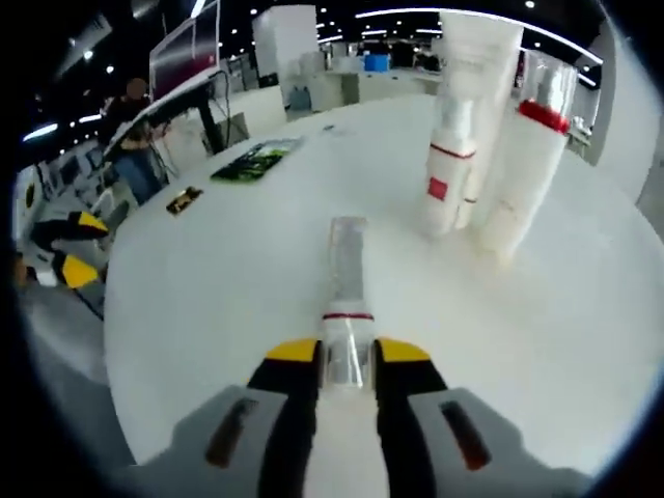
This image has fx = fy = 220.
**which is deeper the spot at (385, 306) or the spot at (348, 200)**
The spot at (348, 200)

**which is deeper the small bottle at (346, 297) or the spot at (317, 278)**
The spot at (317, 278)

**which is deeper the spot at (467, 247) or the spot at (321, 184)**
The spot at (321, 184)

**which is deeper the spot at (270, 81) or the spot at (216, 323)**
The spot at (270, 81)

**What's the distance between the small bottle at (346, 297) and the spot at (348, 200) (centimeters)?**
12.5 cm

